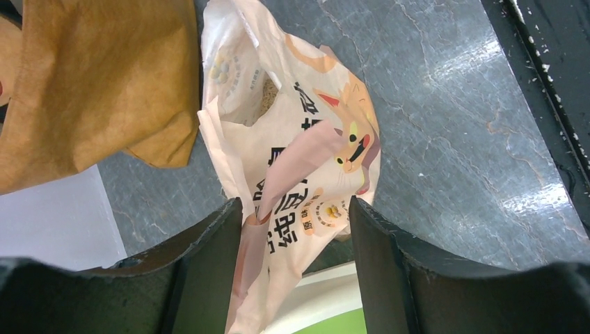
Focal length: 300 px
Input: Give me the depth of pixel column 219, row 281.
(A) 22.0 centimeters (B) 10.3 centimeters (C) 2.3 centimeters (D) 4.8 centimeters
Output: (B) 10.3 centimeters
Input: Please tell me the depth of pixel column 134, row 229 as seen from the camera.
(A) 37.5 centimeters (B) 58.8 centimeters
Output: (B) 58.8 centimeters
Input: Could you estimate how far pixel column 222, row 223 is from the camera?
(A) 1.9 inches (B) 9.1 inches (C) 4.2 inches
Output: (C) 4.2 inches
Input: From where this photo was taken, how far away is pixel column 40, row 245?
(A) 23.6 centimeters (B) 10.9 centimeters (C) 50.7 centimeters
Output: (C) 50.7 centimeters
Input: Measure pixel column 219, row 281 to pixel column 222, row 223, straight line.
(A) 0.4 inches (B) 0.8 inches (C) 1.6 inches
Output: (B) 0.8 inches
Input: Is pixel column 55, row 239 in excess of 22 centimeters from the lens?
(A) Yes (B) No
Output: (A) Yes
